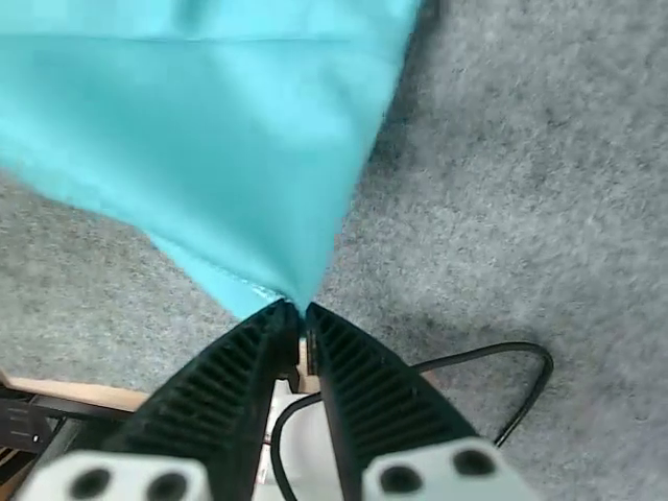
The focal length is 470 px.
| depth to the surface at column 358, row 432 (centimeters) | 9 |
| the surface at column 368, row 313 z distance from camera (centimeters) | 22 |
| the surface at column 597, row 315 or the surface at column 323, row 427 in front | surface at column 597, row 315 |
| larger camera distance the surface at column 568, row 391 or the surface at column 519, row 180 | surface at column 568, row 391 |
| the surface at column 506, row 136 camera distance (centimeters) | 18 |
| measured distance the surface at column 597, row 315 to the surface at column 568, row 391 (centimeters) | 4 |
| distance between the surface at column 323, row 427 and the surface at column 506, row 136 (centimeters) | 16 |
